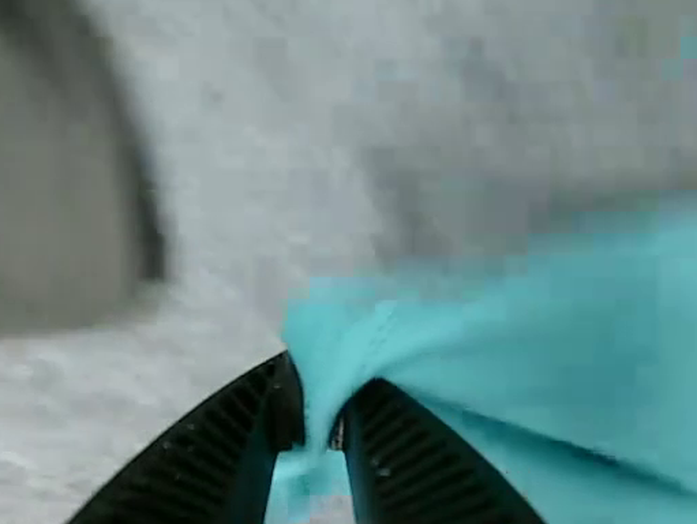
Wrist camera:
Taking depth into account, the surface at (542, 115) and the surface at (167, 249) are 9.9 cm apart.
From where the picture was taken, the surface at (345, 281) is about 16.5 cm away.
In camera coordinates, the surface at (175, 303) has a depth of 16.5 cm.
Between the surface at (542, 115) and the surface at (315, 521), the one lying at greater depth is the surface at (315, 521).
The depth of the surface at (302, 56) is 14.4 cm.
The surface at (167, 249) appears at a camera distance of 15.9 cm.
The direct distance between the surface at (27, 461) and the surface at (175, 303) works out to 7.0 cm.
